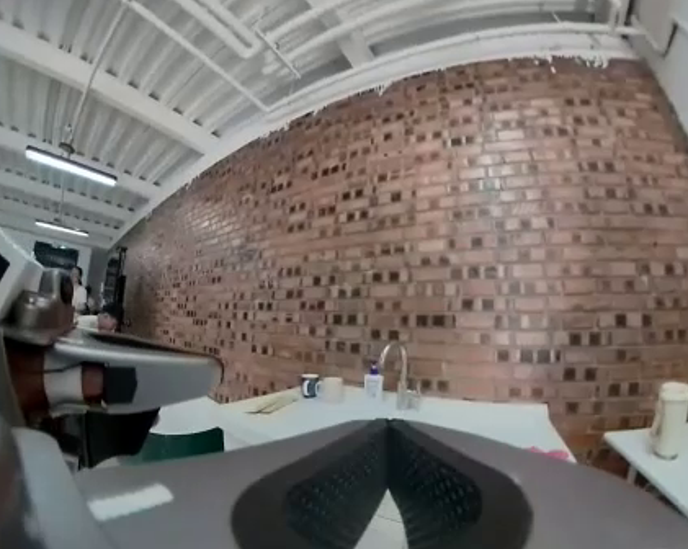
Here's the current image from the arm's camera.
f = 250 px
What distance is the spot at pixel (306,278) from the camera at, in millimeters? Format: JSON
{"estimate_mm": 1204}

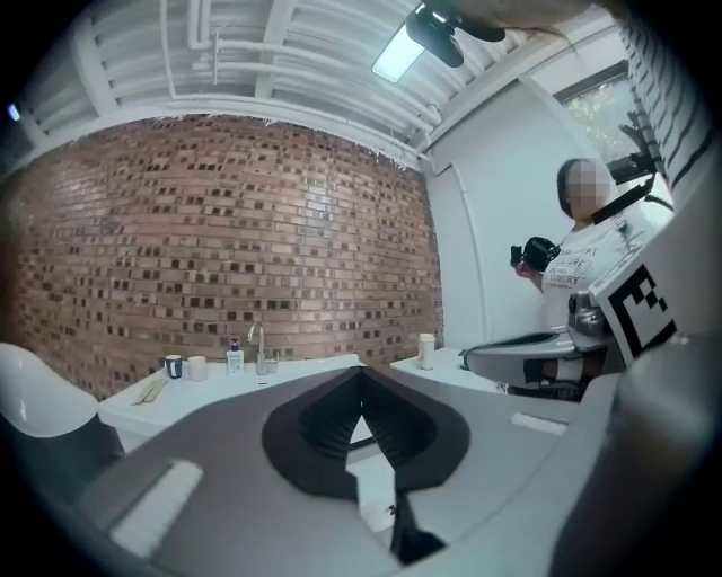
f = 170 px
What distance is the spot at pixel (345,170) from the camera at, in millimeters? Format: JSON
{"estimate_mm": 1091}

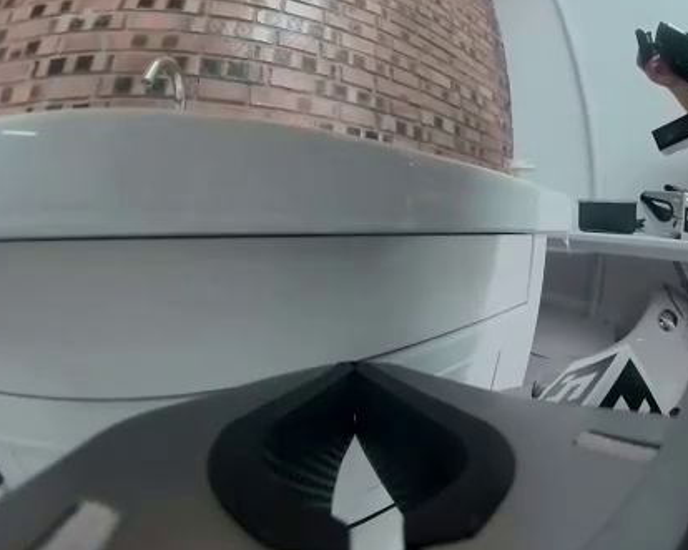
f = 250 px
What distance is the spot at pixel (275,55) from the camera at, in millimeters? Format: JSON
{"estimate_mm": 470}

